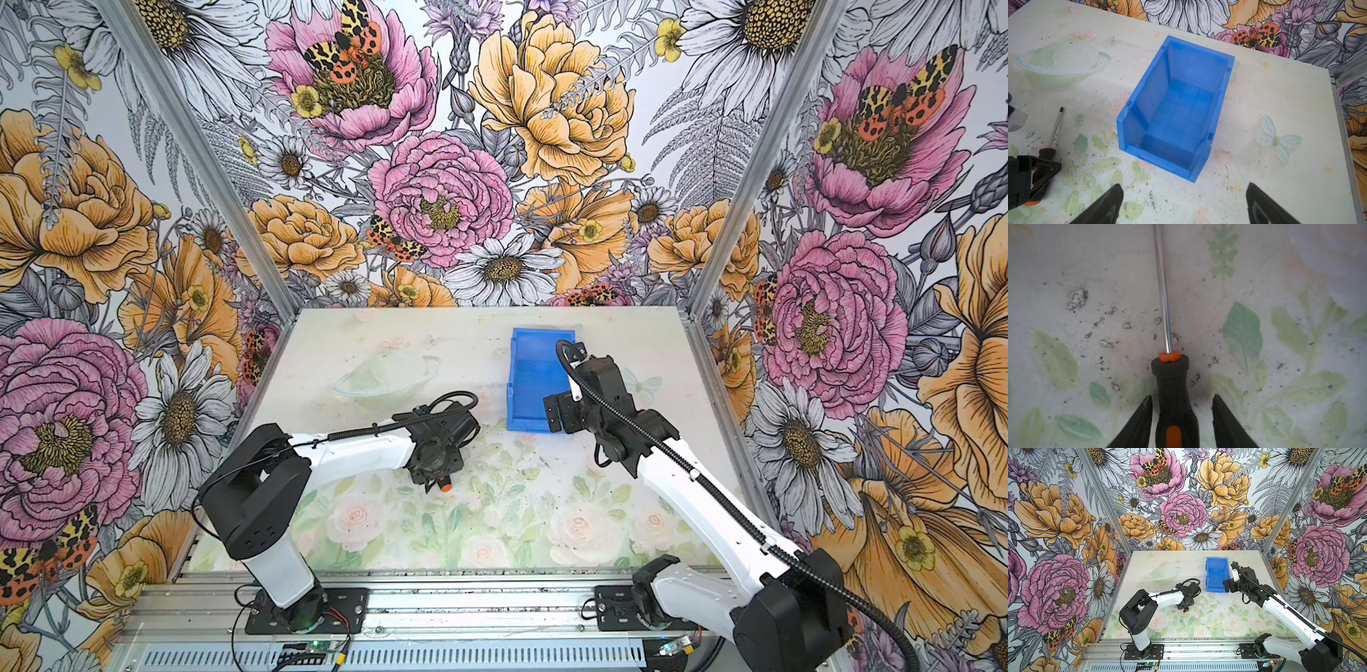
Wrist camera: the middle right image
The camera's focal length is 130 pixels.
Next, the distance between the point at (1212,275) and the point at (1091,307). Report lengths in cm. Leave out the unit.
8.8
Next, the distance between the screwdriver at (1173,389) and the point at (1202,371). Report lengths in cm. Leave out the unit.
3.0
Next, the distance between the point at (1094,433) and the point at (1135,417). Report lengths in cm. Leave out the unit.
6.1
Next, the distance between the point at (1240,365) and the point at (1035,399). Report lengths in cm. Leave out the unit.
15.8
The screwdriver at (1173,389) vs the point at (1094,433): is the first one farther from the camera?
Nope
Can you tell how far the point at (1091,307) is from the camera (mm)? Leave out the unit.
88
